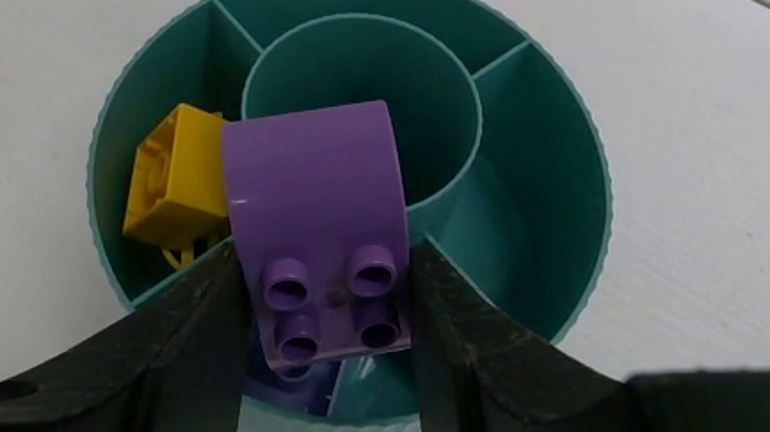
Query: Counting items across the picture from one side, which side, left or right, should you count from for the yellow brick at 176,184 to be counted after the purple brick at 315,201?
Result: right
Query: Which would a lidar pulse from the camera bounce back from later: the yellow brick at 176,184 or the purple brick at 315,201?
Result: the yellow brick
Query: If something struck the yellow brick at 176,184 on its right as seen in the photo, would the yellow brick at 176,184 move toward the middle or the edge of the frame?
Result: the edge
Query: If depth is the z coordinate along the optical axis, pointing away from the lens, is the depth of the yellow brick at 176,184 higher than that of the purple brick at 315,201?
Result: yes
